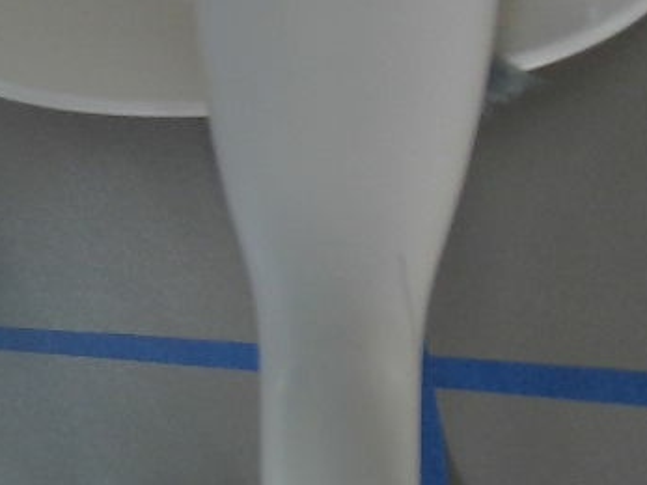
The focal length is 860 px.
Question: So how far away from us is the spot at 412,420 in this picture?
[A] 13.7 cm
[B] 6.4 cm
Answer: [A]

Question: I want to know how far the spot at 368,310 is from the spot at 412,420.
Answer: 1.9 cm.

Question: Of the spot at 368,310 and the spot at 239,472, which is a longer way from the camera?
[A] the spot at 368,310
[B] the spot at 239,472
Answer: [B]

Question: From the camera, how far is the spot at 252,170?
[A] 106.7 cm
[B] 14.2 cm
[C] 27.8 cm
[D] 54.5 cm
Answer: [B]

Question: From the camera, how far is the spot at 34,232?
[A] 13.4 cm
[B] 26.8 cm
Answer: [B]

